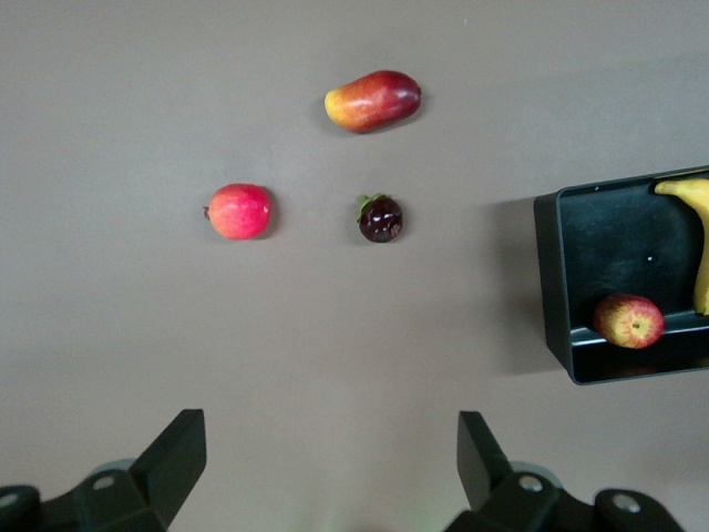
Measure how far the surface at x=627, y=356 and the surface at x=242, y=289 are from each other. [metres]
It comes to 0.536 metres.

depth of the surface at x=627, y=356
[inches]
It's about 22.0 inches away.

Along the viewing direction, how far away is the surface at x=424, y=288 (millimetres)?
That's 618 millimetres.

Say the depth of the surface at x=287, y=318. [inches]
I'd estimate 25.0 inches.

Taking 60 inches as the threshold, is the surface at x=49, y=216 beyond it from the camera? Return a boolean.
False

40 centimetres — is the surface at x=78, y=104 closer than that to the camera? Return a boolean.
False

